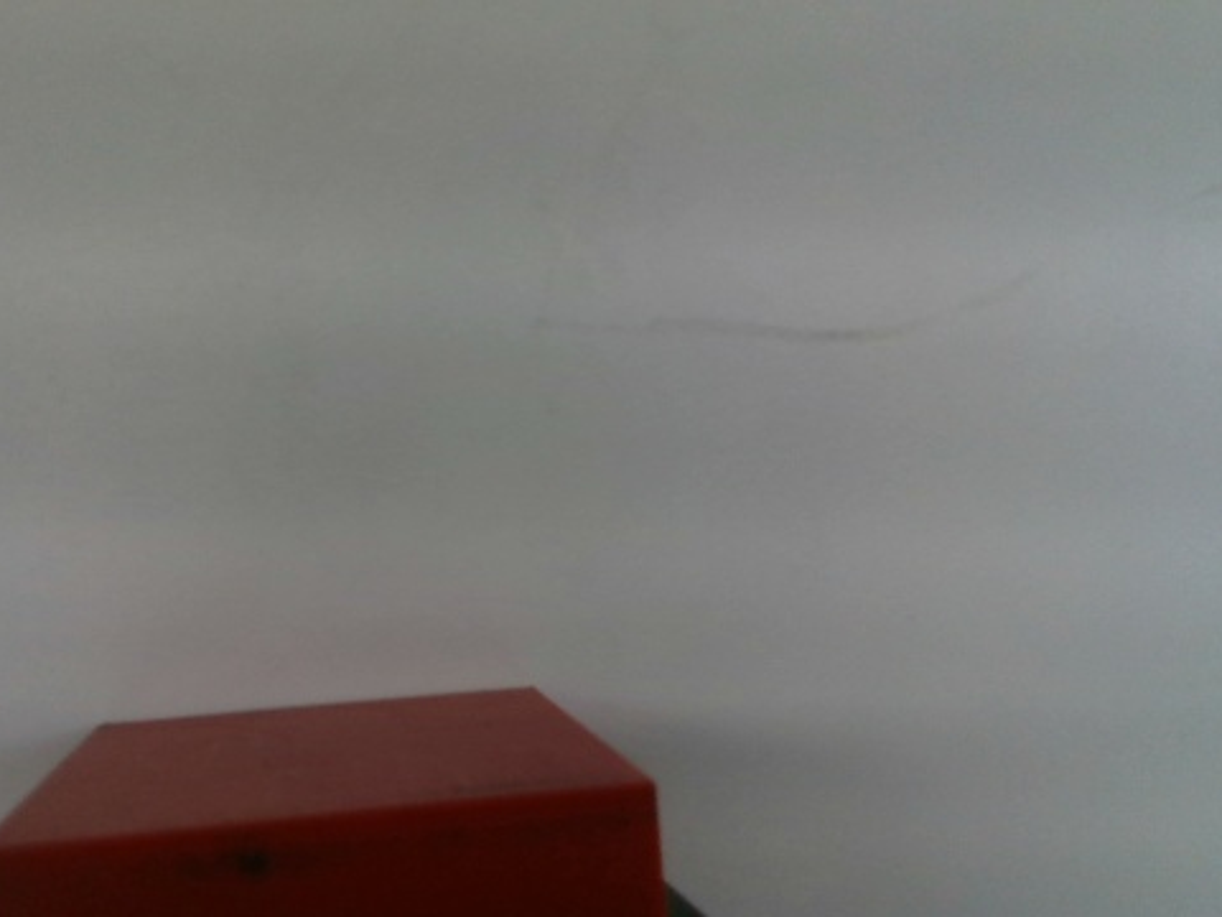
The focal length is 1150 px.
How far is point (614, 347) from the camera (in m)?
0.121
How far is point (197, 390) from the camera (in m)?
0.122
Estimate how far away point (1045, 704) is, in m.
0.124
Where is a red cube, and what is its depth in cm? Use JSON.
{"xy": [416, 806], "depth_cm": 9.0}
